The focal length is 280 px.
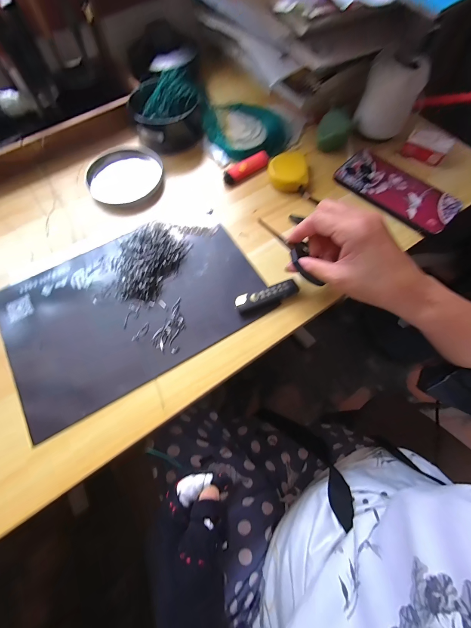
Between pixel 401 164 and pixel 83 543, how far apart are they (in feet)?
4.430

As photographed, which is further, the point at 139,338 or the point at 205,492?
the point at 139,338

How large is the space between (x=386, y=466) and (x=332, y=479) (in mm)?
114

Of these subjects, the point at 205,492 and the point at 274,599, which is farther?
the point at 274,599

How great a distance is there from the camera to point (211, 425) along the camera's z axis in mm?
519

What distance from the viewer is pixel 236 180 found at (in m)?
0.408

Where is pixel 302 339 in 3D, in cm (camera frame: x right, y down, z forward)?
(27.0, 10.5, 113.7)

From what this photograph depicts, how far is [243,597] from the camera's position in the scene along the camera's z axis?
0.391 metres

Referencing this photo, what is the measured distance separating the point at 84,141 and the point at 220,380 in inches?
16.48

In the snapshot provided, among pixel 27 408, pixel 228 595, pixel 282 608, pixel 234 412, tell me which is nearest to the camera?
pixel 27 408

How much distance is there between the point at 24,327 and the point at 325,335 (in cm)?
103.7

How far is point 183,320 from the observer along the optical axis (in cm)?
32.4

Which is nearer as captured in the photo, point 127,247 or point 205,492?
point 205,492

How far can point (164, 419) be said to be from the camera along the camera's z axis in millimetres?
279

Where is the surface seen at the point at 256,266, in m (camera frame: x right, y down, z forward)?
(0.026, -0.061, 0.356)

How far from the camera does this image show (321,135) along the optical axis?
0.420 m

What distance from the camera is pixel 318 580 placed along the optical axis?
290mm

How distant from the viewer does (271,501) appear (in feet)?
1.489

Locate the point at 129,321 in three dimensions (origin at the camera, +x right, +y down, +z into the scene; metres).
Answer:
(-0.127, 0.008, 0.325)

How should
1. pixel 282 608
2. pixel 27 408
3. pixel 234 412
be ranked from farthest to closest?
pixel 234 412, pixel 282 608, pixel 27 408

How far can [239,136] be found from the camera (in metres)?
0.450

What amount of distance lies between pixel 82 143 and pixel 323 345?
101.8 cm

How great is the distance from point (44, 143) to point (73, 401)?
364 mm
